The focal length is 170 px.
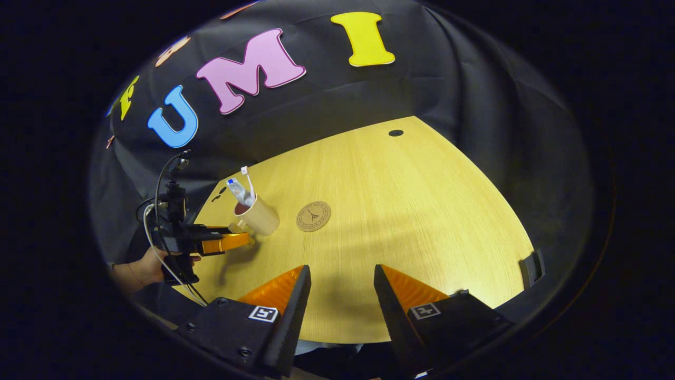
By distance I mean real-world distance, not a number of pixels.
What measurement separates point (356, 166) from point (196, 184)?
2.948ft

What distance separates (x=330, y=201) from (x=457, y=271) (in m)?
0.320

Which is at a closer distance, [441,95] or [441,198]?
[441,198]

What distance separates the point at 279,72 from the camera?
398 mm

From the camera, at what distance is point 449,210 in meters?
0.273

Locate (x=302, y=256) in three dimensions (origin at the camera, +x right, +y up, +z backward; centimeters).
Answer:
(-7.2, -13.9, -31.3)

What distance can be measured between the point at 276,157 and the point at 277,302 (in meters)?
0.771

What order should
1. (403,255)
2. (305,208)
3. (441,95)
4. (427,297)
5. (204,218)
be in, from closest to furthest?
(427,297)
(403,255)
(305,208)
(441,95)
(204,218)

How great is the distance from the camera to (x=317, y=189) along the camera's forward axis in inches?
18.16

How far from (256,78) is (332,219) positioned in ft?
1.903

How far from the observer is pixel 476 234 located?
21.4 cm

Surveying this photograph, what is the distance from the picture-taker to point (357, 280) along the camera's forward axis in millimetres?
242

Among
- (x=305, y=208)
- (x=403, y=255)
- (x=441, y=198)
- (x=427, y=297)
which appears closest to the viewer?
(x=427, y=297)

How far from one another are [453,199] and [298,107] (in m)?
0.606

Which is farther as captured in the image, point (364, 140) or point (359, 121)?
point (359, 121)

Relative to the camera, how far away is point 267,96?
0.477 metres

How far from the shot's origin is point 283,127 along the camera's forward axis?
62.3cm

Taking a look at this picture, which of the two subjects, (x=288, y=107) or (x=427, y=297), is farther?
(x=288, y=107)

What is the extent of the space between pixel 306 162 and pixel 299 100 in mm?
274

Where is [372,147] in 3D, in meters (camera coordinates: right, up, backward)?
(0.110, 0.176, -0.528)

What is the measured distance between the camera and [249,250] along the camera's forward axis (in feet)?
1.211

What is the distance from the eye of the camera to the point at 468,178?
30.4 centimetres

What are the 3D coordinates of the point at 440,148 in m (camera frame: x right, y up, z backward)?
(0.295, 0.153, -0.412)
